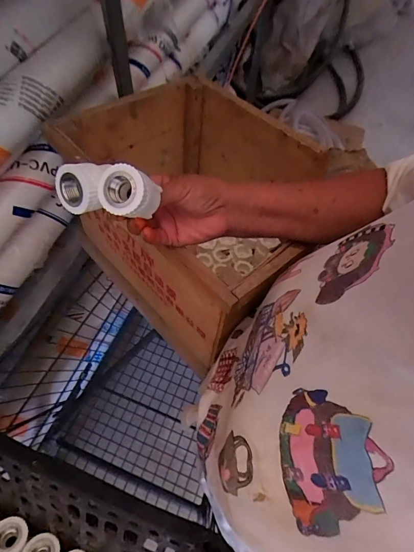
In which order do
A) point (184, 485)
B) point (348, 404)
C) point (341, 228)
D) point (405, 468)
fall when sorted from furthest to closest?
point (184, 485), point (341, 228), point (348, 404), point (405, 468)

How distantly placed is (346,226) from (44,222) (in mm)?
531

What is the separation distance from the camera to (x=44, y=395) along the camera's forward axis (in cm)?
72.7

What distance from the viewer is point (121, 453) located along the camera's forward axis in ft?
2.696

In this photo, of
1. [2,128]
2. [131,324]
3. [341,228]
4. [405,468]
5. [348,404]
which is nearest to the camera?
[405,468]

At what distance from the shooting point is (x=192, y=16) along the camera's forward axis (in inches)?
33.03

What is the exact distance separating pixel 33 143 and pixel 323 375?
0.613m

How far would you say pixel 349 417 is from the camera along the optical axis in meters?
0.165

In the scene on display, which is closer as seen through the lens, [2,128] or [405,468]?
[405,468]

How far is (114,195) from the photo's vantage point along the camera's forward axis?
0.265 meters

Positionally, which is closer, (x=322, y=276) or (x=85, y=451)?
(x=322, y=276)

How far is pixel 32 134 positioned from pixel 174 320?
0.390 meters

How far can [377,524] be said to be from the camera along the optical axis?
14.1 cm

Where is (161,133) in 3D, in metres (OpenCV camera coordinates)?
(-0.089, -0.277, 0.652)

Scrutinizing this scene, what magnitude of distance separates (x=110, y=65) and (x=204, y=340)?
50.9 cm

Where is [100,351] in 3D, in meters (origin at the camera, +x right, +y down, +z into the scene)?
(-0.279, 0.200, 0.882)

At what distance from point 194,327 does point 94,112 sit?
363 mm

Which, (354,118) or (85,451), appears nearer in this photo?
(85,451)

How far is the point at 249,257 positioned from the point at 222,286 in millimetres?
312

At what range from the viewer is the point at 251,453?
0.731 feet

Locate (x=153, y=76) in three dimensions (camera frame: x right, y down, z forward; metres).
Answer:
(-0.124, -0.459, 0.771)

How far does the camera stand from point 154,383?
87.5 centimetres

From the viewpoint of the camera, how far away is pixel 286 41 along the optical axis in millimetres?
2000
